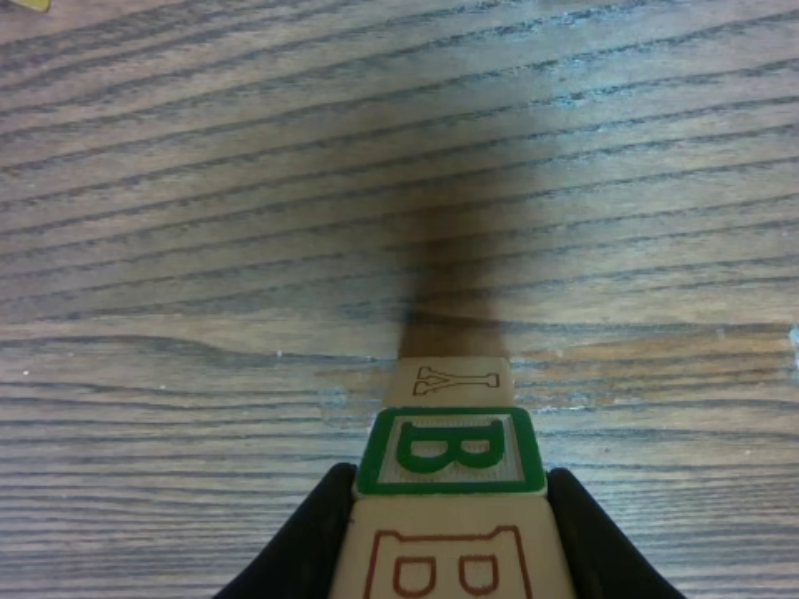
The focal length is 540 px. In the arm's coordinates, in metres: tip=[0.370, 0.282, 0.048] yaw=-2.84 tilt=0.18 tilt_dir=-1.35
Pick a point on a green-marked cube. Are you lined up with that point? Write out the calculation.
Green-marked cube: pixel (441, 450)
Where the gripper would land: (465, 379)
Offset right in the picture ~ -0.004 m
Offset up in the picture ~ 0.011 m (as if seen from straight overhead; perspective puts the point's pixel below the landing spot)
Picture right, in the arm's axes = (cos(yaw), sin(yaw)) = (cos(-2.84), sin(-2.84)) = (-0.955, -0.297)
Picture up, in the arm's axes = (-sin(yaw), cos(yaw)) = (0.297, -0.955)
Move = offset right * picture right + offset up * picture up = -0.004 * (-0.955, -0.297) + 0.011 * (0.297, -0.955) = (0.007, -0.009) m
New position = tip + move = (0.370, 0.282) + (0.007, -0.009) = (0.377, 0.273) m
Length of the move = sqrt(0.007**2 + (-0.009)**2) = 0.011 m
Lined up (within 0.02 m)? 0.011 < 0.02, so yes
